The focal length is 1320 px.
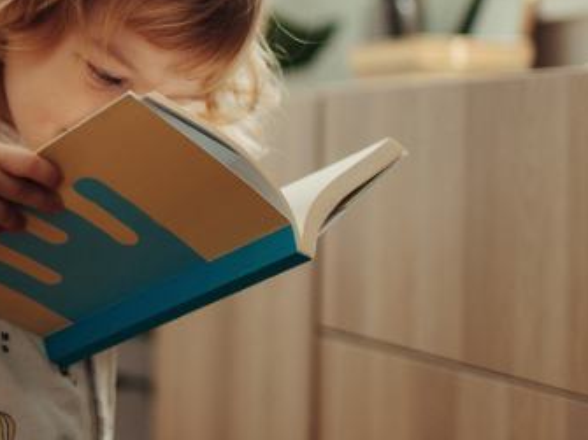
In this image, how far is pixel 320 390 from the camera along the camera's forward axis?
1.96 m

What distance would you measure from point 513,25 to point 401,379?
75 centimetres

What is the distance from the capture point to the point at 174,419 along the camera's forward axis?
2.41m

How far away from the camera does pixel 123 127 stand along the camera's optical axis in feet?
2.40

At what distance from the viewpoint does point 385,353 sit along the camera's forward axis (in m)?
1.81

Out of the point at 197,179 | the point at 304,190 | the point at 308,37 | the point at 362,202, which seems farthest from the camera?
the point at 308,37

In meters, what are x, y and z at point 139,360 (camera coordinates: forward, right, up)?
(2.97, -0.35, -0.32)

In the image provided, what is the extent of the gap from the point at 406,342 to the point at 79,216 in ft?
3.29

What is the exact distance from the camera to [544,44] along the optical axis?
233 cm

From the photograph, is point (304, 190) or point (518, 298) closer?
point (304, 190)

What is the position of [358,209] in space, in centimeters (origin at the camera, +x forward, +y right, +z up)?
(187, 9, 2)

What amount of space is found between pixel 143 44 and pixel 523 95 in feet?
2.29

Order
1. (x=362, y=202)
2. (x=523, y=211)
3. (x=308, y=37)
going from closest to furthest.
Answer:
(x=523, y=211) < (x=362, y=202) < (x=308, y=37)

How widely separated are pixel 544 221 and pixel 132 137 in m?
0.86

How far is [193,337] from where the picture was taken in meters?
2.35

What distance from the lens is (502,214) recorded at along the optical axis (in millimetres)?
1582

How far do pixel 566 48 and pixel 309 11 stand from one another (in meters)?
0.89

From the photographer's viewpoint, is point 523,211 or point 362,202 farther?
point 362,202

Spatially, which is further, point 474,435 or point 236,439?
point 236,439

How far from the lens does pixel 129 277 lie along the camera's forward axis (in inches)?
34.7

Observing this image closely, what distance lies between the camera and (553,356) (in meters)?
1.51

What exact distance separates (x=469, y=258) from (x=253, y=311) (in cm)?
60

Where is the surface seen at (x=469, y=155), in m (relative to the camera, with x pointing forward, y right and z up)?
(1.64, 0.21, 0.08)
